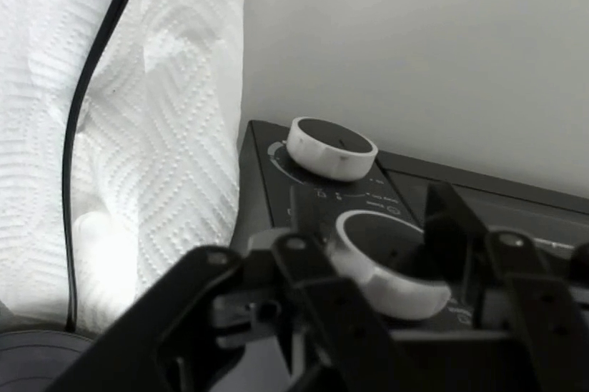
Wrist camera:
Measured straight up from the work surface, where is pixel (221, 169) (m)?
0.080
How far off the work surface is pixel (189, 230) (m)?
0.088
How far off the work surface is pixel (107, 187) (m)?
0.027
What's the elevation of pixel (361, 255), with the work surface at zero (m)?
0.167
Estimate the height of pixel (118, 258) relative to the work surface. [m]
0.017
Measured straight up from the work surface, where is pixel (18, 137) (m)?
0.019
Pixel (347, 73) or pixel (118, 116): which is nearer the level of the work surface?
pixel (347, 73)
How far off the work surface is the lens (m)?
0.300
